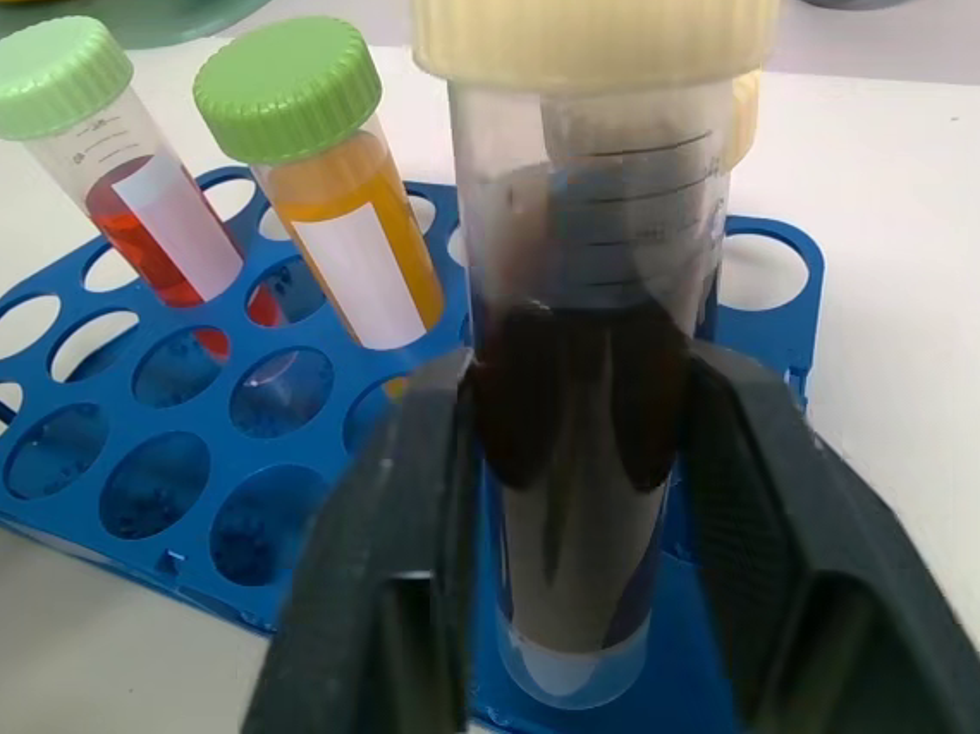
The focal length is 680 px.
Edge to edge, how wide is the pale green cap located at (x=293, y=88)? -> roughly 3.4 cm
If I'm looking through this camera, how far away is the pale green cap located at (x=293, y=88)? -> Close to 12.7 cm.
